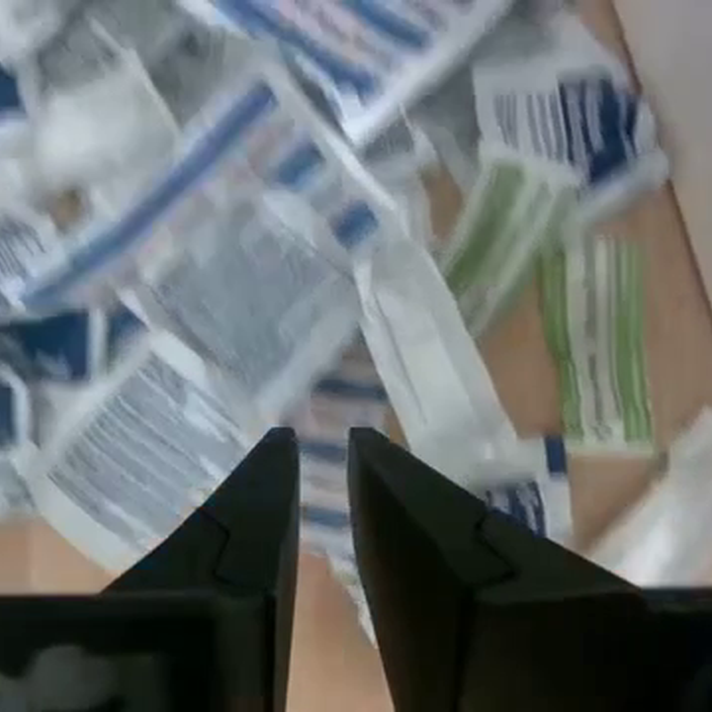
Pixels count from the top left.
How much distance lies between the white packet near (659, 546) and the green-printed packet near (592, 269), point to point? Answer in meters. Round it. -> 0.07m
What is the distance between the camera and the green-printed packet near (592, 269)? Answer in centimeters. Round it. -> 15cm
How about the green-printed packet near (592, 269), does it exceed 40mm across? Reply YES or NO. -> NO
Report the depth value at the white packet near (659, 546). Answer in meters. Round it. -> 0.15m
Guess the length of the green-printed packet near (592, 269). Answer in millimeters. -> 51mm
